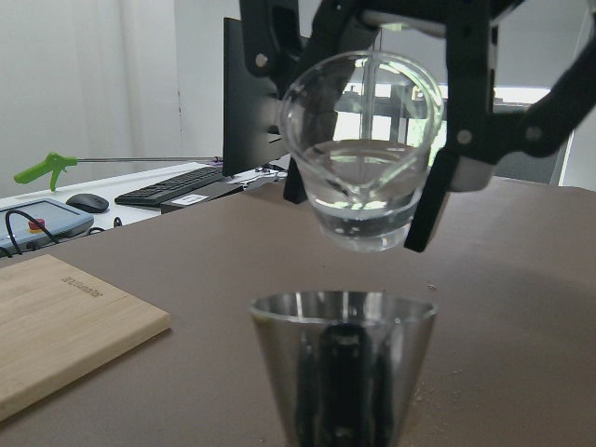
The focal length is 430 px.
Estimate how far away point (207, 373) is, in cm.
37.7
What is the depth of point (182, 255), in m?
0.614
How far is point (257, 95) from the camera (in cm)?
98.9
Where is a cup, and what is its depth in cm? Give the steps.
Location: (360, 116)
Endpoints: (280, 127), (428, 167)
Span in pixels = sqrt((428 - 280)^2 + (167 - 127)^2) = 153 px
Real span: about 5.4 cm
Distance from the camera = focal length * real span / span in pixels = 430 * 5.4 / 153 = 15.2 cm
